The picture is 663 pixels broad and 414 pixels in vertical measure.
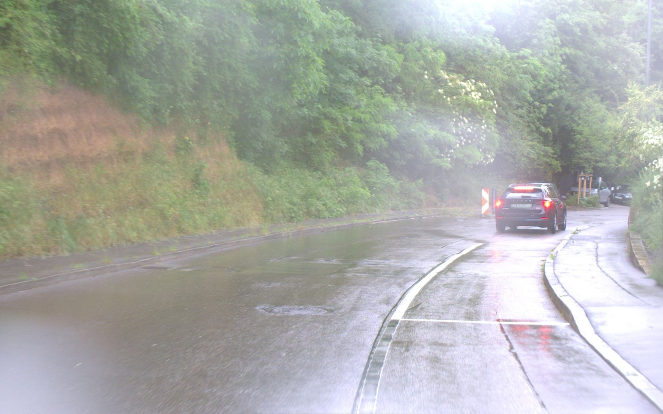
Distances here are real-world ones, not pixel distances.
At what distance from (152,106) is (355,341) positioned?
16822mm

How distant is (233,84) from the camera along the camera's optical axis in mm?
33797

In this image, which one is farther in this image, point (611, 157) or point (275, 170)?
point (611, 157)

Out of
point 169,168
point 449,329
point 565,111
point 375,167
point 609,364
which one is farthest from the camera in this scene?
point 565,111

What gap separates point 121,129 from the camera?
26.0 m

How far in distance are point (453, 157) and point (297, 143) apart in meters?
10.2

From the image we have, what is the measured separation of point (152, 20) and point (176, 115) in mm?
3936

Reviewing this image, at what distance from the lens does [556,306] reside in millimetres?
15250

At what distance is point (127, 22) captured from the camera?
24880 mm

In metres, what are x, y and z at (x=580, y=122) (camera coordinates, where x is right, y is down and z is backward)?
(14.52, -4.59, -68.47)

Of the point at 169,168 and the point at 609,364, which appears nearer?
the point at 609,364

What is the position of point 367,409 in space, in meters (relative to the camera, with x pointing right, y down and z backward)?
(0.26, 1.39, -7.98)

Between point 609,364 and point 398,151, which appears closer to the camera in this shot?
point 609,364

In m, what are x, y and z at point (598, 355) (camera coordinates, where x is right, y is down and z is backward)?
(2.44, 1.38, -10.73)

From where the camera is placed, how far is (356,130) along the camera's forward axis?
45.6 m

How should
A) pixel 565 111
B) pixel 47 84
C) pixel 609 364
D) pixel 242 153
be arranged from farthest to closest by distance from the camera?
pixel 565 111
pixel 242 153
pixel 47 84
pixel 609 364

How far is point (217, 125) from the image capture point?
3282 centimetres

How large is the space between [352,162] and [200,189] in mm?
16594

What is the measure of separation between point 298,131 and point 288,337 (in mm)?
30030

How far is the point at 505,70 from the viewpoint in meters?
58.3

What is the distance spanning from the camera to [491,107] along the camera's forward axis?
51.9 meters

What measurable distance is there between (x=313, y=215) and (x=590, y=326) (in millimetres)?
25127

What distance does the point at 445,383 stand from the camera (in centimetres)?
914
